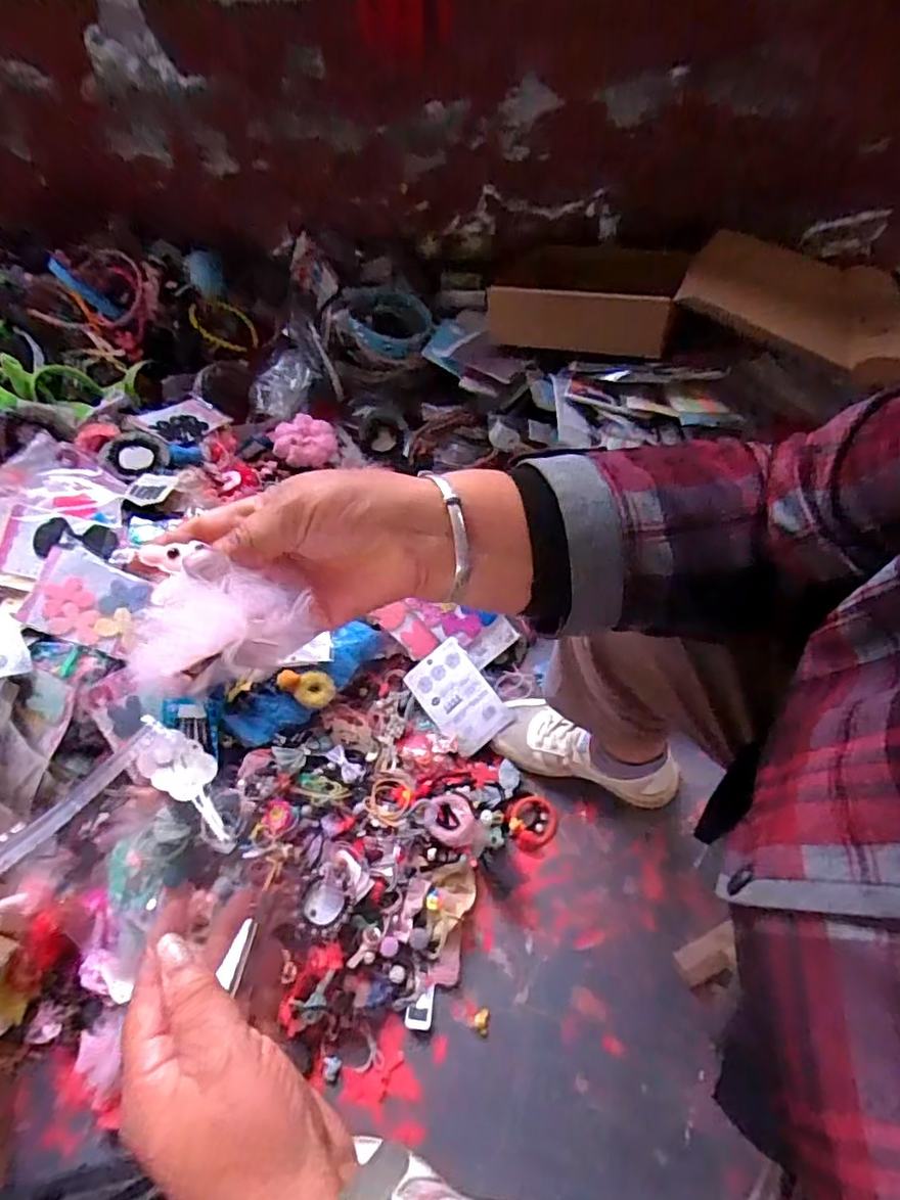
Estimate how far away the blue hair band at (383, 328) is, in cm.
103.8
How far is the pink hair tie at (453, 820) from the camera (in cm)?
73.2
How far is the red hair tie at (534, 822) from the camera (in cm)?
75.5
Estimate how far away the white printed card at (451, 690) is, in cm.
81.5
